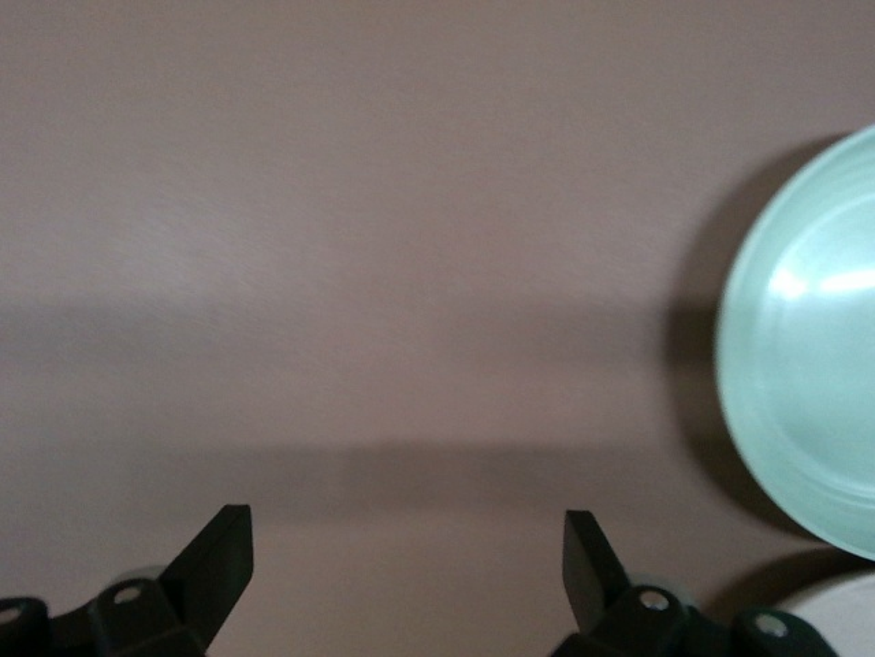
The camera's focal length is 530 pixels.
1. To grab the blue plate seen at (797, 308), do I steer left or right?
right
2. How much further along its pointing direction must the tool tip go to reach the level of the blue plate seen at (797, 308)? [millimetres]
84
